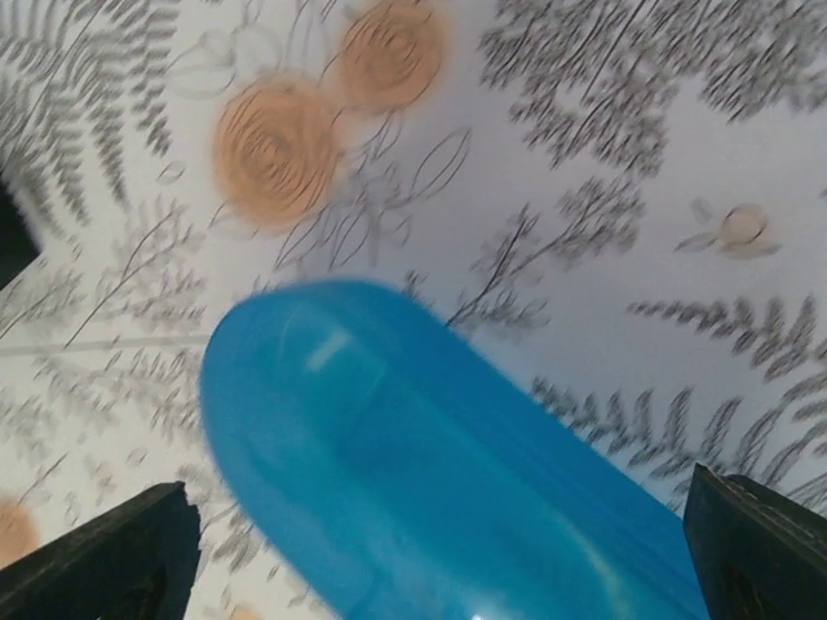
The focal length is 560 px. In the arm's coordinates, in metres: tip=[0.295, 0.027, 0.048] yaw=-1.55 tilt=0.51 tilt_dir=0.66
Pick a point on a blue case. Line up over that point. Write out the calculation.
Blue case: pixel (433, 500)
Spot straight below the gripper: (503, 453)
Error right in the picture ≈ -0.017 m
Error up in the picture ≈ -0.014 m
Picture right, in the arm's axes = (cos(yaw), sin(yaw)) = (cos(-1.55), sin(-1.55)) = (0.021, -1.000)
Picture up, in the arm's axes = (-sin(yaw), cos(yaw)) = (1.000, 0.021)
Move = error right × picture right + error up × picture up = -0.017 × (0.021, -1.000) + (-0.014) × (1.000, 0.021) = (-0.014, 0.017) m
Target = tip + move = (0.295, 0.027) + (-0.014, 0.017) = (0.281, 0.044) m
Distance to move = √((-0.014)² + 0.017²) = 0.022 m
Already lined up (within 0.02 m)? 0.022 ≥ 0.02, so no
